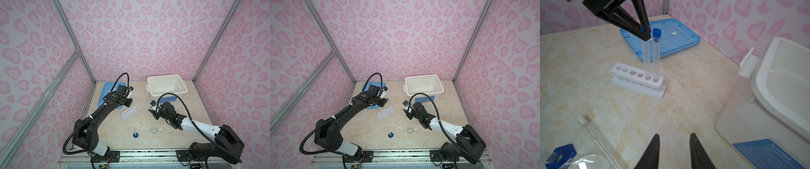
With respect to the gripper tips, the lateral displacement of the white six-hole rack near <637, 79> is 92 mm to the left.
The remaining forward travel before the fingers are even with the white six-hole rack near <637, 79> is 167 mm.
